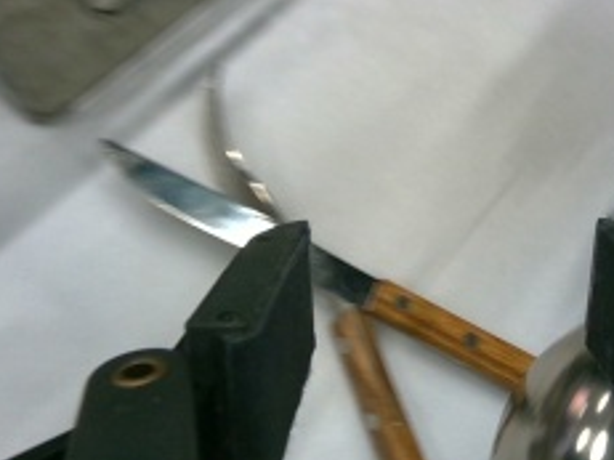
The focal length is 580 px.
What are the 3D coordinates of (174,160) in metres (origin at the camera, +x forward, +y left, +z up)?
(0.229, 0.049, 0.026)

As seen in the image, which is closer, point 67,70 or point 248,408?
point 248,408

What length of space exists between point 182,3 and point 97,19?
0.137ft

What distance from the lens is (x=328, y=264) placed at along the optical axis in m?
0.20

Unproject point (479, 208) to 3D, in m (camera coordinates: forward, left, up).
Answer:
(0.229, -0.071, 0.009)

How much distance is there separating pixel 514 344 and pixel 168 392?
0.17 meters

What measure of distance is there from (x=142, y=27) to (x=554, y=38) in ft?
0.61

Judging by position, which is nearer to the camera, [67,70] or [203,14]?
[67,70]

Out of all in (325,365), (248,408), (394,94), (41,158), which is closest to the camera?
(248,408)

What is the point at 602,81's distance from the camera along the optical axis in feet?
0.84

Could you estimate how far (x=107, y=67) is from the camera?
9.12 inches

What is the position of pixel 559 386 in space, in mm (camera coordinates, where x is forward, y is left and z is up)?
(141, -65, -41)

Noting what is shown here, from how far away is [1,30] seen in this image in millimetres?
184

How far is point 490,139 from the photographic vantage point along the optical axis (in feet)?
0.79

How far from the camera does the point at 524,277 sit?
0.22 metres

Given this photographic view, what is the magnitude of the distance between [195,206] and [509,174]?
0.13 m

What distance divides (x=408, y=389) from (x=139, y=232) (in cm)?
11.1

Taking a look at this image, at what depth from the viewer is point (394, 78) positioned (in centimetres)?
24.9

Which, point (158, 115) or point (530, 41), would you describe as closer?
point (158, 115)

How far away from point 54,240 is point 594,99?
0.762 feet

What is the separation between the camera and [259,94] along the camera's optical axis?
242 mm

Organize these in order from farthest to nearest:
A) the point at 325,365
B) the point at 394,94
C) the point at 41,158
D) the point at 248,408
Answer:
the point at 394,94, the point at 41,158, the point at 325,365, the point at 248,408

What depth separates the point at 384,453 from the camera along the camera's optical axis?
0.607ft
